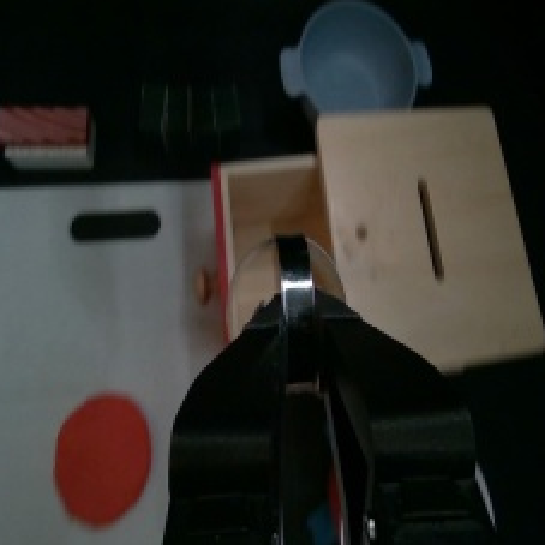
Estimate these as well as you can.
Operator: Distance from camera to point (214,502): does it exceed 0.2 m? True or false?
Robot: False.
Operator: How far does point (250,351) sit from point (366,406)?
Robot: 0.033 m.
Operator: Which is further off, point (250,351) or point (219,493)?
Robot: Point (250,351).
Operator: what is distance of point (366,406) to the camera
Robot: 0.076 m.
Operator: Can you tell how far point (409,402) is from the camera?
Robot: 0.075 m.
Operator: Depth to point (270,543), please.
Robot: 0.067 m.
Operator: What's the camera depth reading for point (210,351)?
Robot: 0.323 m.
